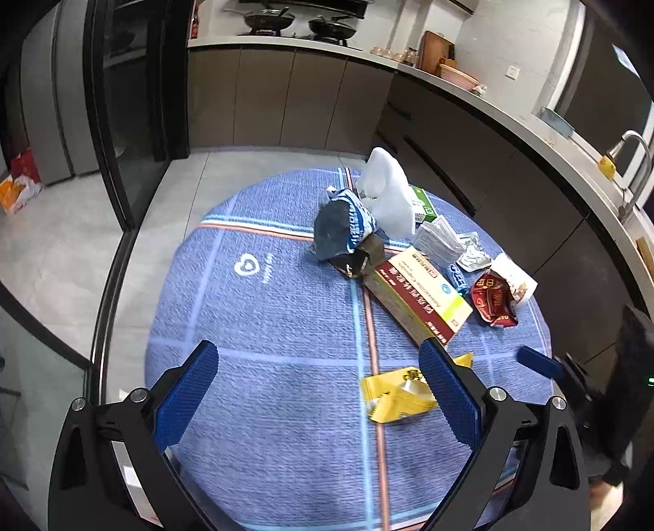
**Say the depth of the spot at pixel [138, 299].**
around 77.1 centimeters

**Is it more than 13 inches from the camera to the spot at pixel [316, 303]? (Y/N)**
N

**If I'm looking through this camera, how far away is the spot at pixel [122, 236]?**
around 89.2 centimeters

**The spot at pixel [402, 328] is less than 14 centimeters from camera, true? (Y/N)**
N

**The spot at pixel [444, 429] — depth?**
around 19.1 centimeters

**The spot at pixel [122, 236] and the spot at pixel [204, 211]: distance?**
around 43.6 centimeters

